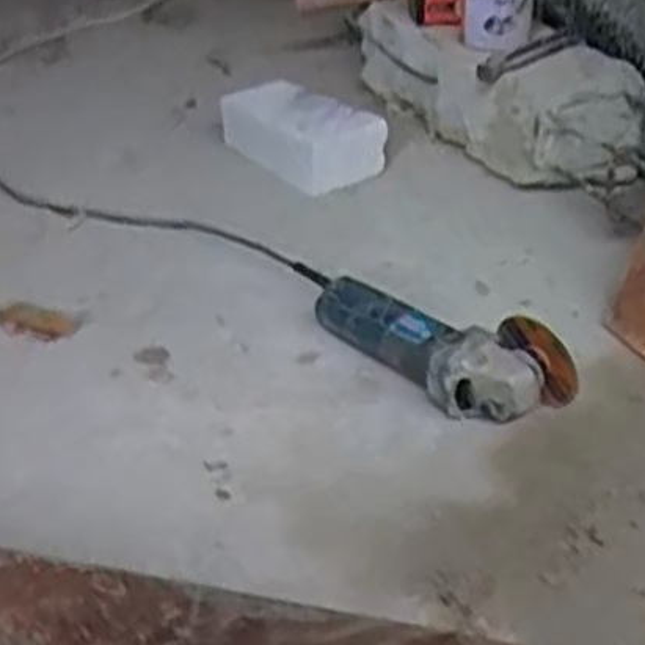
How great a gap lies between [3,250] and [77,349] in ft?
0.571

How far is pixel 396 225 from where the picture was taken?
127.5 cm

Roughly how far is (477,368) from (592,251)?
0.345 m

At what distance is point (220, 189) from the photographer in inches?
52.63

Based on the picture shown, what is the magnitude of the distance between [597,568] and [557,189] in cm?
59.6

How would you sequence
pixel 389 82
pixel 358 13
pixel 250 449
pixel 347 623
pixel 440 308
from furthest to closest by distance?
pixel 358 13 > pixel 389 82 > pixel 440 308 > pixel 250 449 > pixel 347 623

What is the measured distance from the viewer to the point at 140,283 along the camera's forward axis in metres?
1.161

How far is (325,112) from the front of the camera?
136.9 centimetres

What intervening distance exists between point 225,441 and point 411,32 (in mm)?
787

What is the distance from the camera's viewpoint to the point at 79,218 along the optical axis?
1.281m

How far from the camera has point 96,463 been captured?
3.033ft

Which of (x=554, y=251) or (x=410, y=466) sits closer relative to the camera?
(x=410, y=466)

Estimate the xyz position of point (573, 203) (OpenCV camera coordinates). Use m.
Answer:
(0.297, -0.141, 1.283)

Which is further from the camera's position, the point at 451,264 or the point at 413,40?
the point at 413,40

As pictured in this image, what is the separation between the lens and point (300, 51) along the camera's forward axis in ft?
5.646

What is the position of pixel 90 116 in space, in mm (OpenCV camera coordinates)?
(-320, -283, 1522)

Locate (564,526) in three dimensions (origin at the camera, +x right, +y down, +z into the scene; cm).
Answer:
(19.8, 16.7, 87.4)

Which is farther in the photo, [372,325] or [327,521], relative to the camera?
[372,325]

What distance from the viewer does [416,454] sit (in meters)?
0.951

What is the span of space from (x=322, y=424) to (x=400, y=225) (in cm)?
36.4

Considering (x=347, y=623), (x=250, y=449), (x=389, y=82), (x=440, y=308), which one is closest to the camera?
(x=347, y=623)

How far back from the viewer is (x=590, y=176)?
1299 millimetres

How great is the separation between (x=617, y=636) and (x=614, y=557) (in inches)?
3.22
